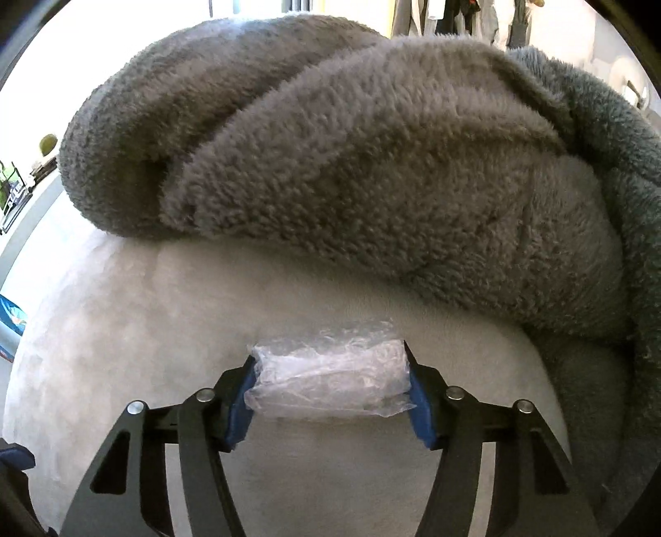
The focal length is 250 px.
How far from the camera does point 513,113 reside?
0.218 ft

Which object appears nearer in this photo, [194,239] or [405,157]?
[405,157]

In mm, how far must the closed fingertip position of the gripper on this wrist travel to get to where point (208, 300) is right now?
73

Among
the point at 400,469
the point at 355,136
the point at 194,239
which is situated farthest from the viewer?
the point at 194,239

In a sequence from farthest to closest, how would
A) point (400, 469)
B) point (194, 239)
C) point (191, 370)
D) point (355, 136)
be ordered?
point (194, 239) > point (191, 370) > point (400, 469) > point (355, 136)

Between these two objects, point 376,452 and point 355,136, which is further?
point 376,452

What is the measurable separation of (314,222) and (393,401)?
7.2cm

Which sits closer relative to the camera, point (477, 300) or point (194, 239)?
point (477, 300)

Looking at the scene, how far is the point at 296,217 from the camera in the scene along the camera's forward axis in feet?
0.260

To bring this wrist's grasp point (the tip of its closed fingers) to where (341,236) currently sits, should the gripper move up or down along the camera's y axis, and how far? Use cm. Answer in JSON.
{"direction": "up", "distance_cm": 5.1}

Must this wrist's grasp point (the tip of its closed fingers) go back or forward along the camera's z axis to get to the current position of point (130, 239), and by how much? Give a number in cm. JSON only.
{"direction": "forward", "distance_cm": 2.2}

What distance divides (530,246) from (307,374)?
0.102 metres

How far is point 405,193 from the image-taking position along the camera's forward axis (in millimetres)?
73

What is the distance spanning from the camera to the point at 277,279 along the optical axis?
0.140 meters

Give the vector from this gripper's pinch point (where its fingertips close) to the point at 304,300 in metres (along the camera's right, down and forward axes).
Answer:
(-0.015, -0.026, 0.004)

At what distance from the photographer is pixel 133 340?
110mm

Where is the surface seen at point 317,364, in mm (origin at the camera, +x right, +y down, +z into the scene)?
(-5, 32, 91)

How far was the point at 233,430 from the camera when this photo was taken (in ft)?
0.211

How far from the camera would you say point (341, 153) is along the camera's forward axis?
67 millimetres

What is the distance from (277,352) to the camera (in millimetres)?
98

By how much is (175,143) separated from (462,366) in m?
0.176

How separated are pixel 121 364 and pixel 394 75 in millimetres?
185

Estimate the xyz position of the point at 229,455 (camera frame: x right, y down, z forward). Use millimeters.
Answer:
(-45, 78, 86)

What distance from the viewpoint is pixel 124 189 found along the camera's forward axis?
97 millimetres

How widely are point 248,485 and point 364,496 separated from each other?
0.050 meters

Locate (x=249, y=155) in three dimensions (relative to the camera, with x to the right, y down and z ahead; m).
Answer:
(-0.025, -0.039, 0.071)
